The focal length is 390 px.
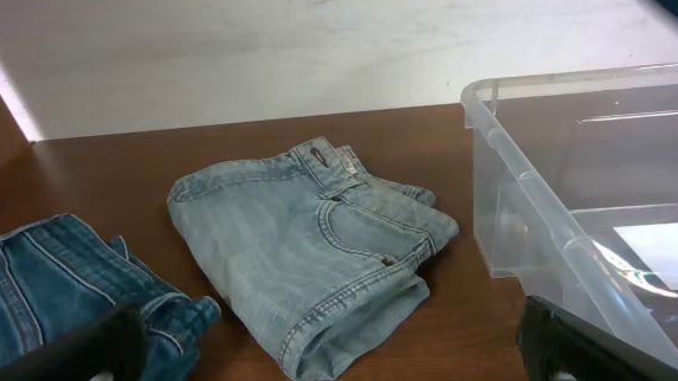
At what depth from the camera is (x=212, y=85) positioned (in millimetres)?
597

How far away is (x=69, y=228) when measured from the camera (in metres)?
0.327

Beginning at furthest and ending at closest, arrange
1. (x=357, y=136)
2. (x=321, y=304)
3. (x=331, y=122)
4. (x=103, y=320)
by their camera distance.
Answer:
(x=331, y=122), (x=357, y=136), (x=321, y=304), (x=103, y=320)

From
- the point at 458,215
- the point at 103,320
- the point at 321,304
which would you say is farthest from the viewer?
the point at 458,215

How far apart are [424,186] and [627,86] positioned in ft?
0.658

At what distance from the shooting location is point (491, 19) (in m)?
0.535

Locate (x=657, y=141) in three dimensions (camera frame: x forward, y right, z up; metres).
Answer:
(0.324, 0.270, 0.042)

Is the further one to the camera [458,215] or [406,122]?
[406,122]

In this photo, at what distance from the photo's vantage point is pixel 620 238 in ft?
1.078

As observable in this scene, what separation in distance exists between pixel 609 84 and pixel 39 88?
0.763 meters

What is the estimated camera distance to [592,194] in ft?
1.162

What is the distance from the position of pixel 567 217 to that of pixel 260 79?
0.509m

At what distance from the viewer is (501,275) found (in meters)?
0.315

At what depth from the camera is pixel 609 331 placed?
0.136m

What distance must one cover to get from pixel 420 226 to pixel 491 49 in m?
0.360

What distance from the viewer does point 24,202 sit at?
488mm

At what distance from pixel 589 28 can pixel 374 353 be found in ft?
1.796

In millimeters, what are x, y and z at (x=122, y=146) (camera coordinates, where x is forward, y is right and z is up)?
(602, -344, 70)

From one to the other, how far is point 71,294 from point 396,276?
229 millimetres

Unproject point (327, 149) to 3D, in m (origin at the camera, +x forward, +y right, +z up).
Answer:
(0.427, -0.013, 0.045)

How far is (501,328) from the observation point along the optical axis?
278mm

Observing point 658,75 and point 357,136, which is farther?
point 357,136

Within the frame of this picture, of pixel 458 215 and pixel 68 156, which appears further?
pixel 68 156
